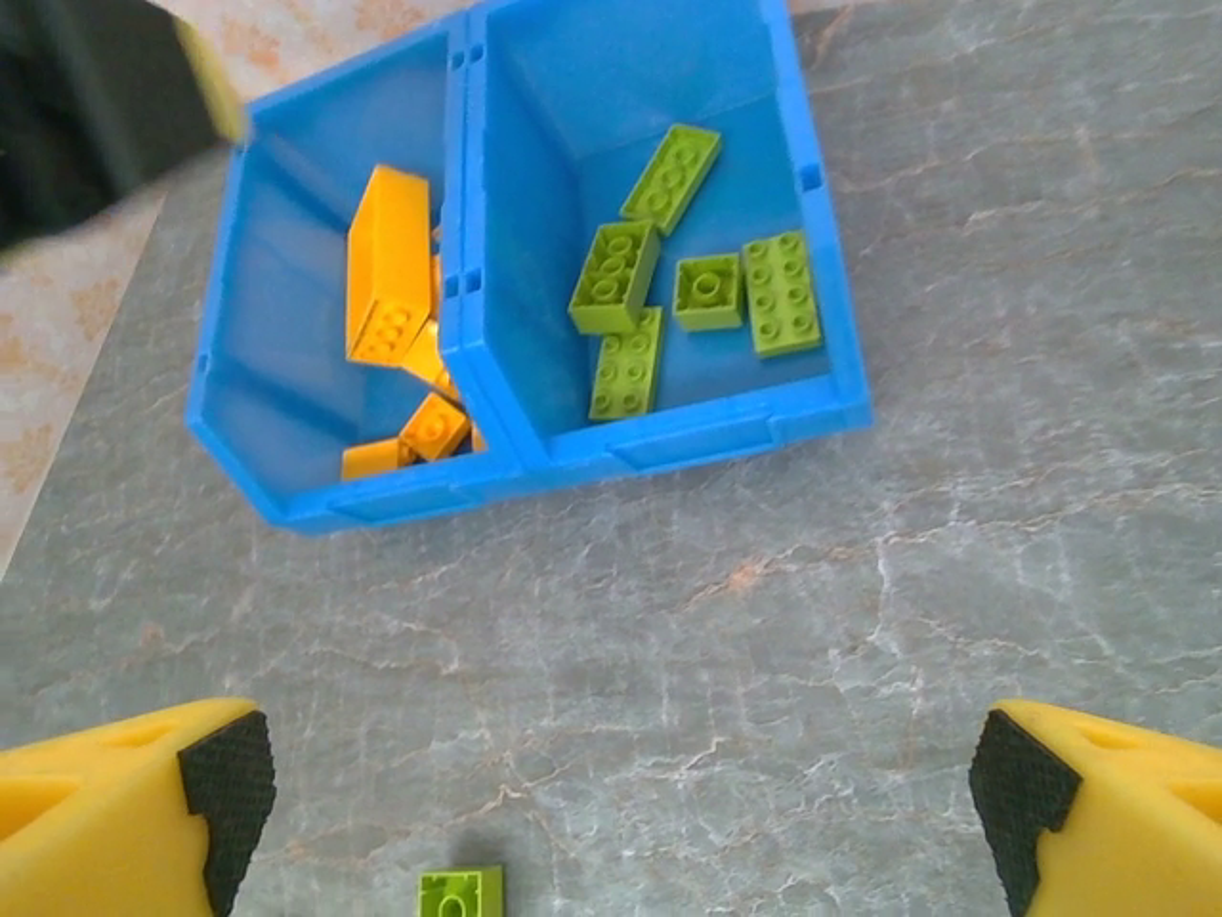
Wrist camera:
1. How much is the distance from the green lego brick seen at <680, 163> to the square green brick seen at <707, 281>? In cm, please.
Straight line: 8.5 cm.
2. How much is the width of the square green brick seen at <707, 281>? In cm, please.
It measures about 3.5 cm.
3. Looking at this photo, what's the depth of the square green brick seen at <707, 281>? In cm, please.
Approximately 38.2 cm.
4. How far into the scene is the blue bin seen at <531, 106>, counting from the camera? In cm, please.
It's about 40.7 cm away.
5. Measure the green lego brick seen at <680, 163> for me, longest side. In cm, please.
Somewhere around 6.1 cm.
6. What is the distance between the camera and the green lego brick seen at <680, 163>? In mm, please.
Close to 420 mm.
